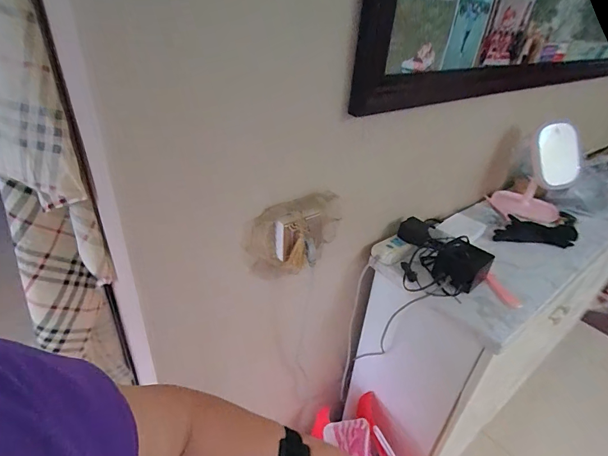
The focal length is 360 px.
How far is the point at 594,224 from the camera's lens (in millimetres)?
1017

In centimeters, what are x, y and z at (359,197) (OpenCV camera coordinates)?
(11.6, -6.2, 75.2)

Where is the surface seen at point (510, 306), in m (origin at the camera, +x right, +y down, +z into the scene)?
(0.434, 0.166, 0.760)

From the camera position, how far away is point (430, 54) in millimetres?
721

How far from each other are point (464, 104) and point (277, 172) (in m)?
0.53

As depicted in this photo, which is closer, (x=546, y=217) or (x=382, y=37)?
(x=382, y=37)

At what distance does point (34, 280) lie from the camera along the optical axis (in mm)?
638

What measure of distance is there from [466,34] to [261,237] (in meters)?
0.60

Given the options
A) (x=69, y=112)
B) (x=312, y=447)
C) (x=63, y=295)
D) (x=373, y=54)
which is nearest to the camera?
(x=312, y=447)

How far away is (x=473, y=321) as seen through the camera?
0.75 meters

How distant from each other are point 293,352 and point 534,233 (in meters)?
0.73

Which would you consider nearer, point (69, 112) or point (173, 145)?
point (69, 112)

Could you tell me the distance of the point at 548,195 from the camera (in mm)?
1136

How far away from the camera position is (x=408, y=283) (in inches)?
32.15

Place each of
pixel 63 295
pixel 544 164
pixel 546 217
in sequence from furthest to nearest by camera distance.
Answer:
pixel 546 217 > pixel 544 164 > pixel 63 295

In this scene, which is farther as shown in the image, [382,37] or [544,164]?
[544,164]

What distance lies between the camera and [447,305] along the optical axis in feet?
2.50

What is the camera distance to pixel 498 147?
109.6 cm

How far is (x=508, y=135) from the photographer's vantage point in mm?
1101

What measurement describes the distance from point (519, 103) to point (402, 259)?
0.63m

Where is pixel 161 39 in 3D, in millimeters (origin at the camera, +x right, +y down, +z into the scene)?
(-103, -137, 263)

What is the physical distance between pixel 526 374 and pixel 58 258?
155.7cm

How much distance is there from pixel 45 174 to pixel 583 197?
1376mm
